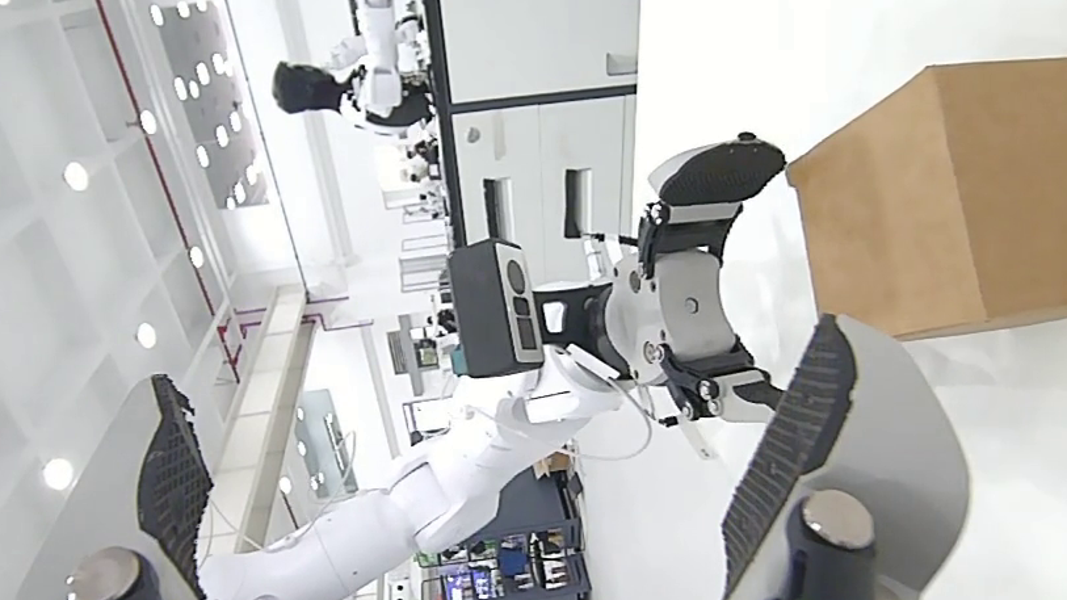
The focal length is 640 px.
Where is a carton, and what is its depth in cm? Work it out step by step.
Pixel: (998, 201)
Endpoints: (960, 65), (1008, 327)
Size in pixels = sqrt((1008 - 960)**2 + (327 - 65)**2) = 266 px
Actual size ~ 8.5 cm
Distance from the camera = focal length * actual size / size in pixels = 640 * 8.5 / 266 = 20.5 cm
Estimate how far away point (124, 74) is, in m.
5.42
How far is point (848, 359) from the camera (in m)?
0.10
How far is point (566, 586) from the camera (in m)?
4.19
